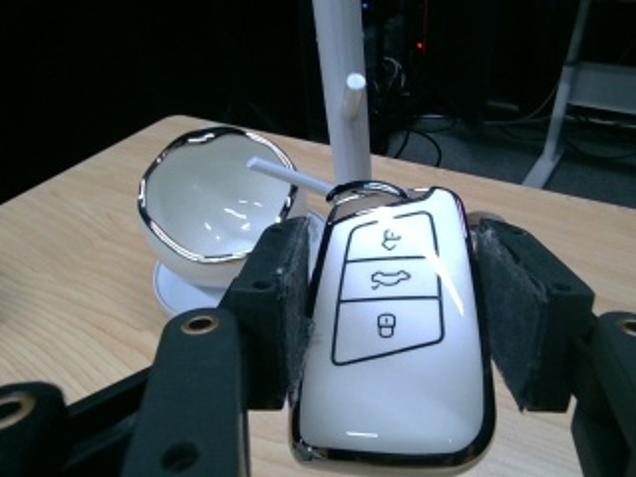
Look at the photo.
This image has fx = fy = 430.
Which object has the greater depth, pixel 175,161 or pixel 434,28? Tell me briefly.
Probably pixel 434,28.
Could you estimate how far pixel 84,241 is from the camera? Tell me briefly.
Estimated at 49.1 cm.
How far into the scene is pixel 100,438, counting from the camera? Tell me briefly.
Somewhere near 6.7 cm.
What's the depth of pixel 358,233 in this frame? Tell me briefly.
Close to 11.9 cm.
